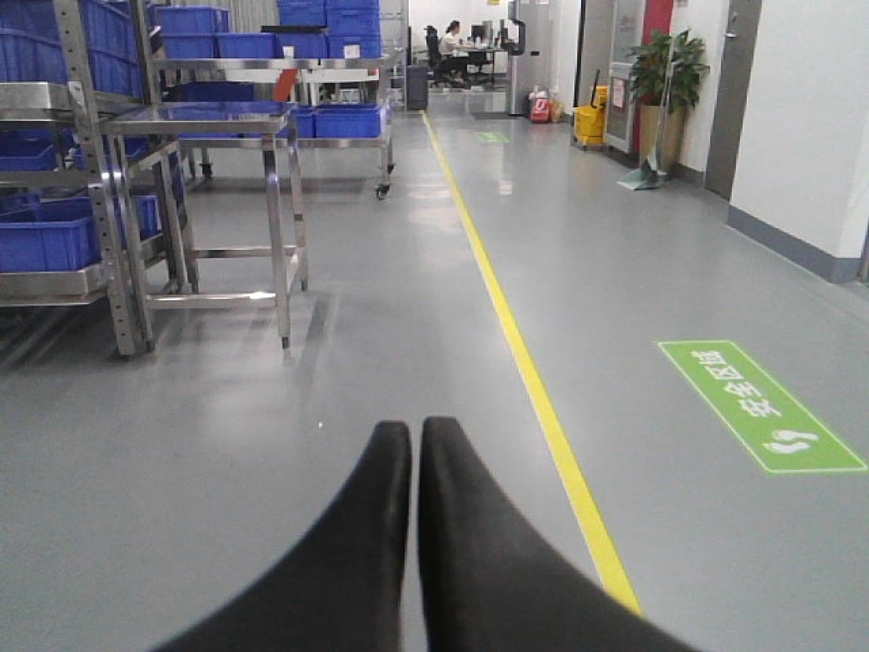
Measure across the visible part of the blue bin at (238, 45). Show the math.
Real size ~ 36.7 cm
Edges: (217, 45), (276, 45)
Size in pixels = 276 - 217 = 59 px
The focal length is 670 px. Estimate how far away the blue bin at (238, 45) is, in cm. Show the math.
Depth = focal length * real size / size in pixels = 670 * 36.7 / 59 = 416.8 cm
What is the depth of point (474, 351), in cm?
228.7
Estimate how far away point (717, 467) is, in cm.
167.7
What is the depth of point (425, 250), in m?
3.33
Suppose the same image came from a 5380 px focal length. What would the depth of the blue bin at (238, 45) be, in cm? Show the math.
Depth = focal length * real size / size in pixels = 5380 * 36.7 / 59 = 3346.5 cm
